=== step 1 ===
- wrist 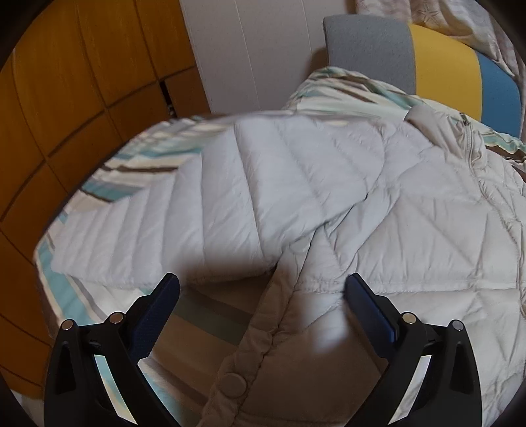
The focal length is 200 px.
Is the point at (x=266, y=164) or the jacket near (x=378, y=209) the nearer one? The jacket near (x=378, y=209)
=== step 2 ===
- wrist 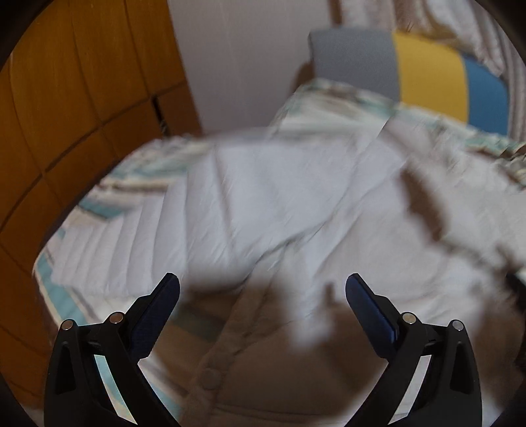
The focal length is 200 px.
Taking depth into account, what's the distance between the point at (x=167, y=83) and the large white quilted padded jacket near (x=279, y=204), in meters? 1.426 m
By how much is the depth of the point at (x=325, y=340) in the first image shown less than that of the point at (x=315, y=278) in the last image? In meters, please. 0.035 m
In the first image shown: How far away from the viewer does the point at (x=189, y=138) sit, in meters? 0.368 m
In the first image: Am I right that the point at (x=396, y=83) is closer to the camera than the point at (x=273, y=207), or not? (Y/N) N
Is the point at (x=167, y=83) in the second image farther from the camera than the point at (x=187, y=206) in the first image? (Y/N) Y
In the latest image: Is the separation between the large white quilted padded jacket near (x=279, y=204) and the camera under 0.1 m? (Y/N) N
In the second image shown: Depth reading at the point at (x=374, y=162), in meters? 0.216 m
